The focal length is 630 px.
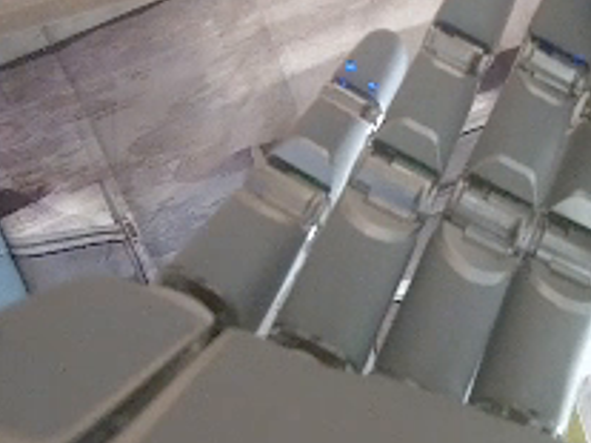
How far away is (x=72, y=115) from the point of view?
0.801 meters

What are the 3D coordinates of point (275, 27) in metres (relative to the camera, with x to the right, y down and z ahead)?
(-0.015, -0.198, 0.725)

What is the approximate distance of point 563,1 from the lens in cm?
11.3

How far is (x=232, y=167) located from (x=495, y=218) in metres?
0.677

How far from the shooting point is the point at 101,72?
0.779 metres

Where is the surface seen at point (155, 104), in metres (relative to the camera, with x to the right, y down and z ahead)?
(-0.146, -0.122, 0.776)

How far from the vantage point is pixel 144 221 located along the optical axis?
0.822 metres

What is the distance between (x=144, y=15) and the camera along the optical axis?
74.9 cm

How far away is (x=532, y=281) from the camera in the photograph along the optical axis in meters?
0.109

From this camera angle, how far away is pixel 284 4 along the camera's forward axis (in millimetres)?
718

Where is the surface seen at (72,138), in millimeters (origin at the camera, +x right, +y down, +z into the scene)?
(-240, -87, 810)

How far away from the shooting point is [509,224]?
4.31 inches

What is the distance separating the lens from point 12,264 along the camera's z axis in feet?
2.620
